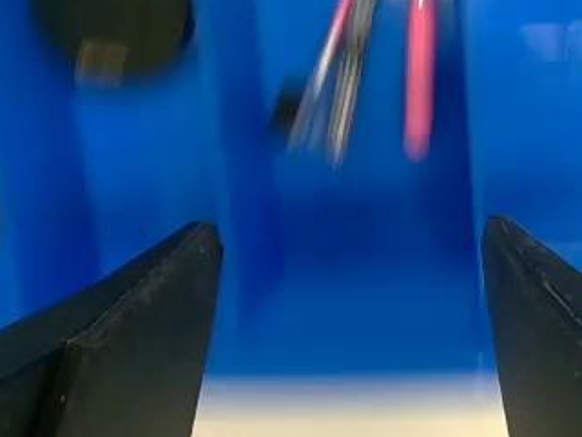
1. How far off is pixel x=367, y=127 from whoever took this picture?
27.9 cm or so.
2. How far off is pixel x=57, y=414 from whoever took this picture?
8.0 cm or so.
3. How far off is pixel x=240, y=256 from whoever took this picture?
26.2 cm or so.
